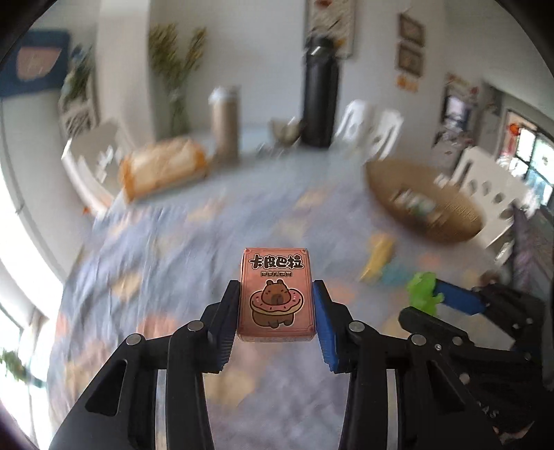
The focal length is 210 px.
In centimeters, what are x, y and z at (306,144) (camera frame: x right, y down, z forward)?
(10.4, -28.2, 64.3)

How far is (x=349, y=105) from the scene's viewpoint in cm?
87.0

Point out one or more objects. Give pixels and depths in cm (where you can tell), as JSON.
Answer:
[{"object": "pink card box", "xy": [277, 294], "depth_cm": 11.0}, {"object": "green toy", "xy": [422, 287]}]

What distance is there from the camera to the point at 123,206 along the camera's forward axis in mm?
346

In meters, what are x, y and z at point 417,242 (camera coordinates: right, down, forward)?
(0.239, 0.019, 0.299)

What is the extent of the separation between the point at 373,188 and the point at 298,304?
26.3cm

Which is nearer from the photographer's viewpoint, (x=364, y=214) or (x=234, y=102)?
(x=364, y=214)

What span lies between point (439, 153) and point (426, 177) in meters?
3.825

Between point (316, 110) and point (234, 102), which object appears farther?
point (316, 110)

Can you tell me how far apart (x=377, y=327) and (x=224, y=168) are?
1.474 ft

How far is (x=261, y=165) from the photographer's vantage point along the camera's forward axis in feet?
1.651

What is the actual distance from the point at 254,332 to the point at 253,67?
1032 mm

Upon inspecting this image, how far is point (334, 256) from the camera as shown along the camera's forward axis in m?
0.275

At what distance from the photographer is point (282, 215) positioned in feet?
1.115

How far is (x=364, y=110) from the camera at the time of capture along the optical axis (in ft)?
2.577

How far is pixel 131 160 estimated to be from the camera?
36.7 centimetres

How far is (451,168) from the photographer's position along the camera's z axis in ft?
9.933
